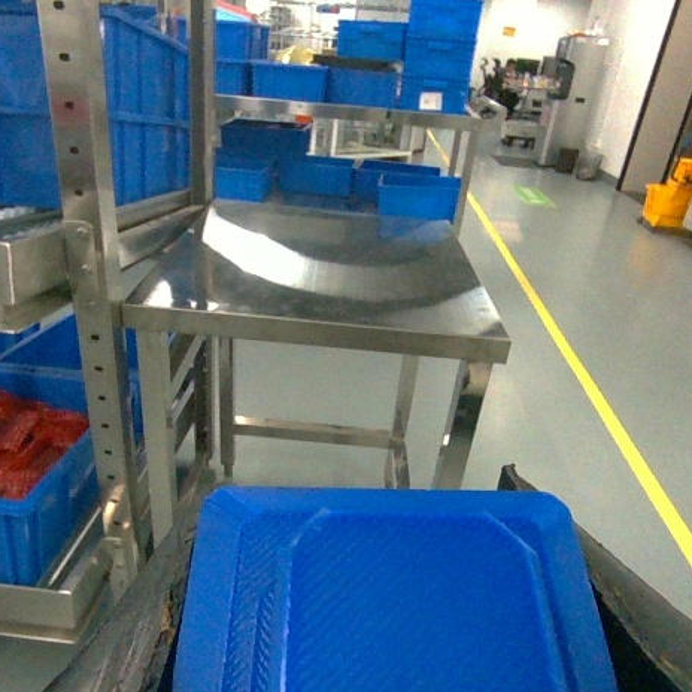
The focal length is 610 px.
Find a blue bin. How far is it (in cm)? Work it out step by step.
Position in the image: (337, 600)
Edges: (187, 601), (594, 601)
Size in the image = 594 − 187 = 407 px
Real size ≈ 4.8 cm
Depth = focal length × real size ÷ size in the image = 610 × 4.8 ÷ 407 = 7.2 cm
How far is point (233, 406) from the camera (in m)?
1.642
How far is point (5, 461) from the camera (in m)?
1.122
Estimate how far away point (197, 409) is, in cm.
166.0
